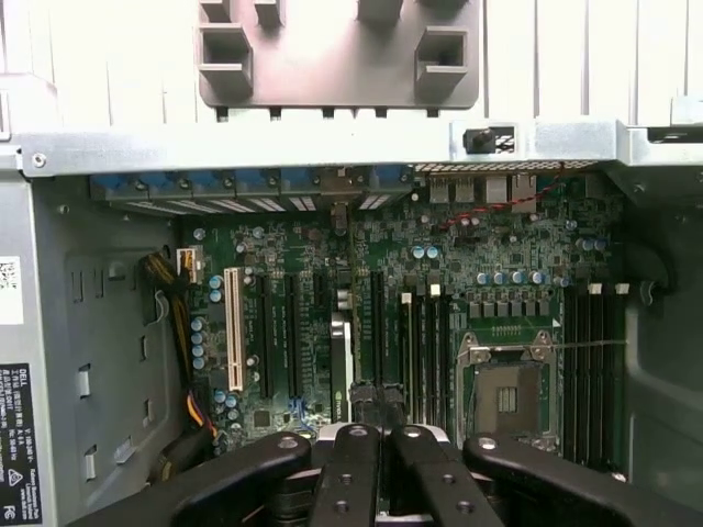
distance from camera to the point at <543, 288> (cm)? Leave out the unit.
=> 31.8
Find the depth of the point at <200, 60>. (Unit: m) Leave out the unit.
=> 0.281
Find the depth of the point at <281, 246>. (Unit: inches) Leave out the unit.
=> 12.2
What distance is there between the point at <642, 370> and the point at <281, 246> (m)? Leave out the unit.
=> 0.276
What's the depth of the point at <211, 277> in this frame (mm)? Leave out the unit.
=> 308
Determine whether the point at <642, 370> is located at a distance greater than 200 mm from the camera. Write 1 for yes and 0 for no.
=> 1
